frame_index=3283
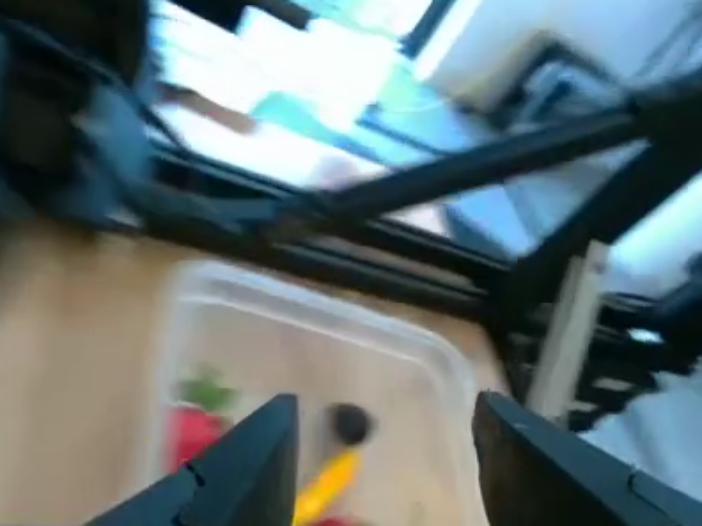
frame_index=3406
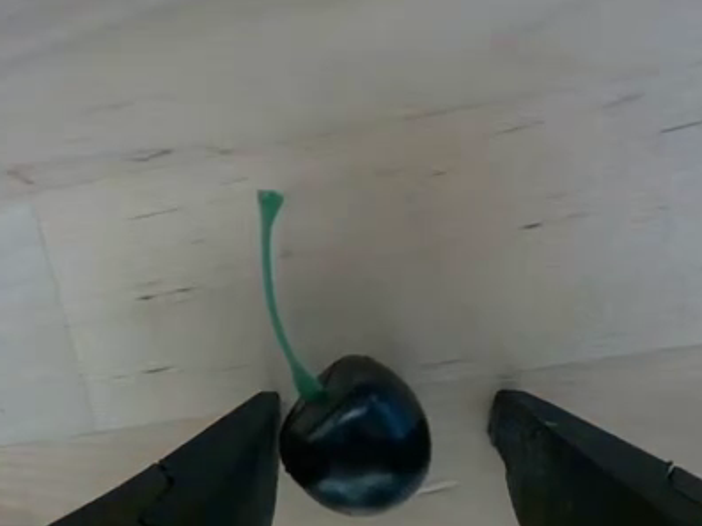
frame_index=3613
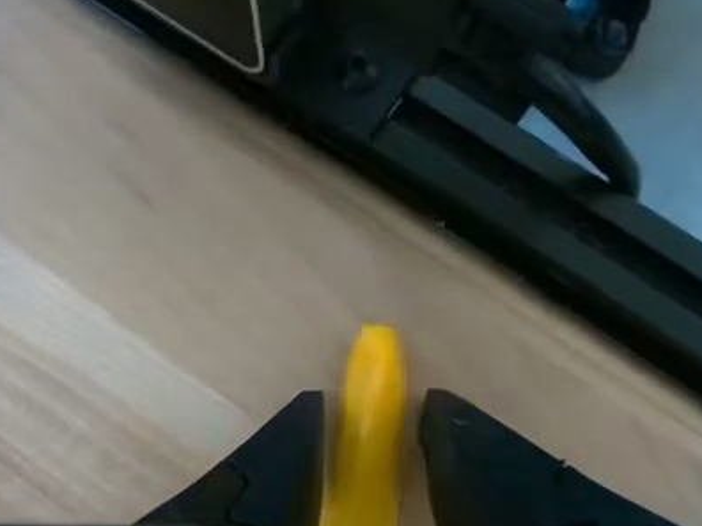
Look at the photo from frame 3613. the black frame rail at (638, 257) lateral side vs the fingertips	right
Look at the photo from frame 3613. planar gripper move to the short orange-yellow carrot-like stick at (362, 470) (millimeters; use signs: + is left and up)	+3, -7
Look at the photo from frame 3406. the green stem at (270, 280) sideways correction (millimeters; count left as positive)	+19
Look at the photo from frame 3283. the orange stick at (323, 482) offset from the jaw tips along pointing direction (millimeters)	144
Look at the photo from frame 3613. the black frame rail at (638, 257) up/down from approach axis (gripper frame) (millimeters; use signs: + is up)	+28
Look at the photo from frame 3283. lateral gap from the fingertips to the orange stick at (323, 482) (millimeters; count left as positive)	+11
